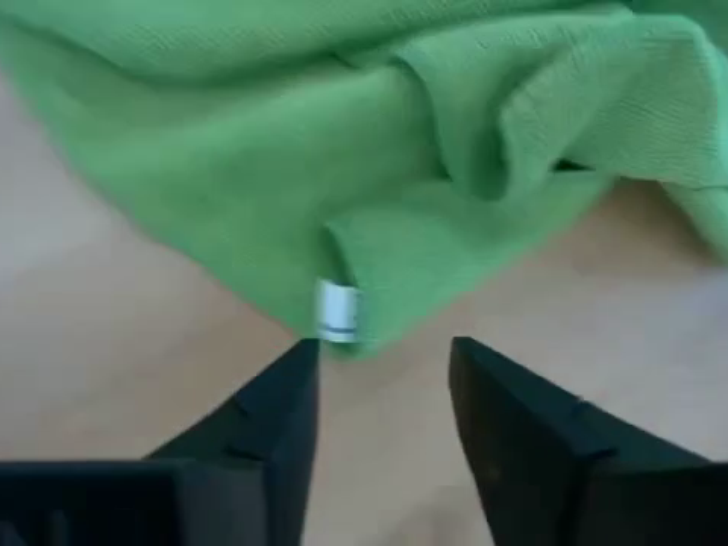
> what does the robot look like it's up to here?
It looks like it's about to grasp a piece of fabric by its corner, maybe to lift or fold it.
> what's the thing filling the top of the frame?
a crumpled green cloth
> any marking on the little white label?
Yes, there's a dark line across it near its lower end.
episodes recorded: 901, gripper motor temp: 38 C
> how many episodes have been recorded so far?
901 episodes have been recorded.
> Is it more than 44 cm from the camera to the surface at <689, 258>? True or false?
false
